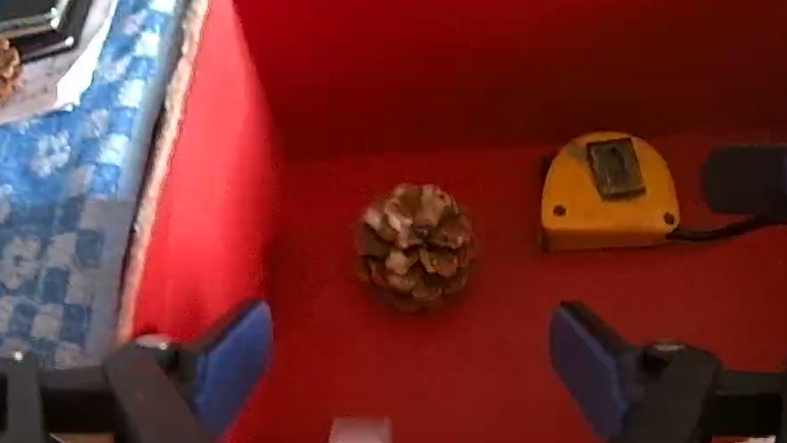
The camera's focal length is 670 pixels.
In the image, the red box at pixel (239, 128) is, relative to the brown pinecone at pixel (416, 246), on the left.
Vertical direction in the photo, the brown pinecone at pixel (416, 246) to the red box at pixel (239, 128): up.
